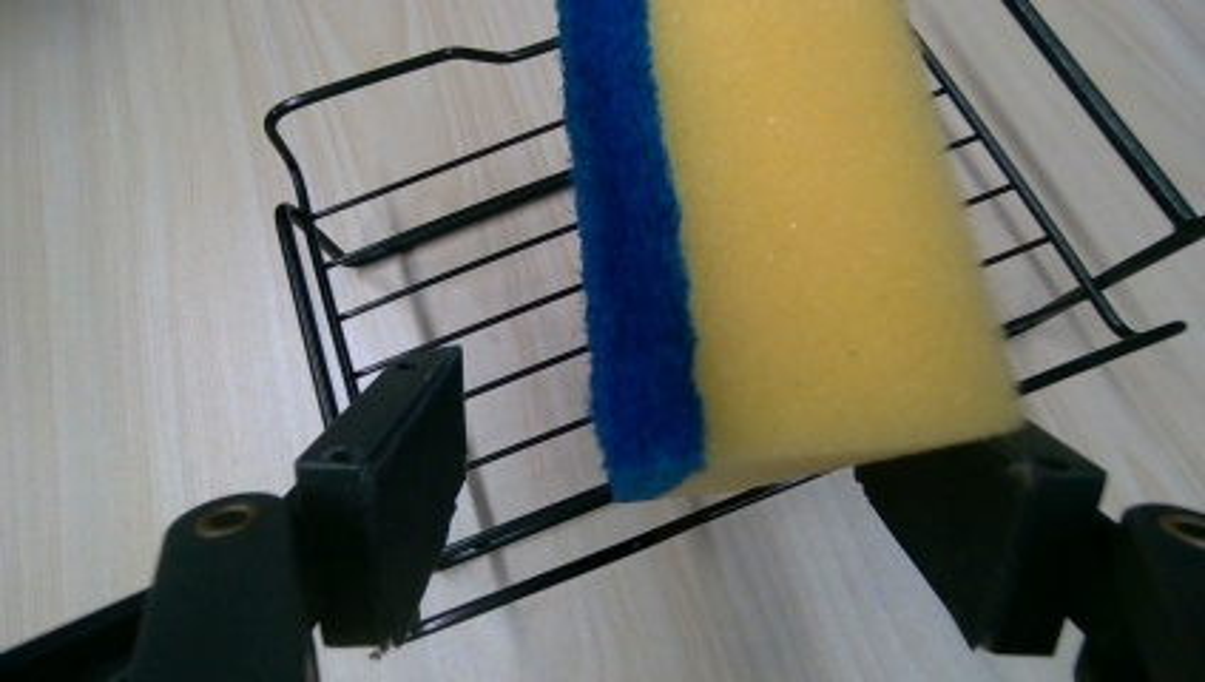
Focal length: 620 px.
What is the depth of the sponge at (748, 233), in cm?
5.6
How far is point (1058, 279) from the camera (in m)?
0.20
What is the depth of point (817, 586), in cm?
17.7
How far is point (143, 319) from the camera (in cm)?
21.8
